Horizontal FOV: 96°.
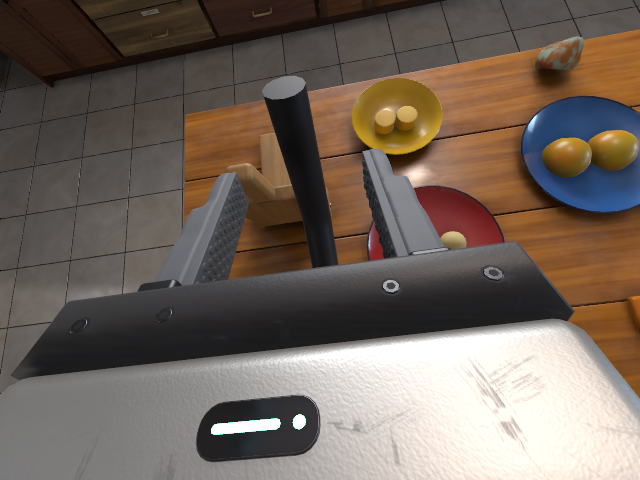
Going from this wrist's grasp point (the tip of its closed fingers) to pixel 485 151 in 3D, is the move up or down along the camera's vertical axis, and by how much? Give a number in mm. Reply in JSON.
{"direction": "up", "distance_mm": 137}

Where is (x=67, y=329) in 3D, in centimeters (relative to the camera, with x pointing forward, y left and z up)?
(6.6, 5.8, -2.1)

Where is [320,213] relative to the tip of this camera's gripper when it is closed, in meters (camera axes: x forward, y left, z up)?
(0.056, -0.010, -0.013)

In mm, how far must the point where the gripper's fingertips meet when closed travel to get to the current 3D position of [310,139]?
26

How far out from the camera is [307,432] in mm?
42

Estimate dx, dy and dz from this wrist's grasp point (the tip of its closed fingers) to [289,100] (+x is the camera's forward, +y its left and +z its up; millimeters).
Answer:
(-12, 5, 35)

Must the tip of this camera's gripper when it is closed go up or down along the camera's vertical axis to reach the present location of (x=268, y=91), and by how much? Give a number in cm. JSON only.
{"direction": "up", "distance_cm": 4.1}

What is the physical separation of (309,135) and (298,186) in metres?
0.035

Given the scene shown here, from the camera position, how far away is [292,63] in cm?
173.7

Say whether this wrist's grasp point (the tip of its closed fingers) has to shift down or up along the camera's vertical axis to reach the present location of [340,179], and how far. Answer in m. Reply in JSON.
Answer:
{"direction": "up", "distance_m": 0.088}

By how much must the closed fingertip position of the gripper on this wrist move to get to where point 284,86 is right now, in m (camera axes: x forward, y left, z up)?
(-0.007, 0.008, 0.044)

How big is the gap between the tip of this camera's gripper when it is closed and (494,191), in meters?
0.506

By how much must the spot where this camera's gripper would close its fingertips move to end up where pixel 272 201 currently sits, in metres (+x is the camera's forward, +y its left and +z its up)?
(0.208, 0.049, 0.016)

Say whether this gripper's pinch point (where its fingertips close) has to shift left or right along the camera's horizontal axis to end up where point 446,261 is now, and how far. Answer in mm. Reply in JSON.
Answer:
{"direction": "right", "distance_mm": 37}

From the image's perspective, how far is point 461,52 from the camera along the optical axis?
161.6 centimetres

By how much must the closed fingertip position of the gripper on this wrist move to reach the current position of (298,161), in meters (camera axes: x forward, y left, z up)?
(0.017, 0.003, 0.013)

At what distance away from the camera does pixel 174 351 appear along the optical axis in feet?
0.189

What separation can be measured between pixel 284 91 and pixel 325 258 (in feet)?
0.405

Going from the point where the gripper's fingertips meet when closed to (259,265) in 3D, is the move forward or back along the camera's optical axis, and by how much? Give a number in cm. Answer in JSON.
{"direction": "forward", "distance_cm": 39.8}
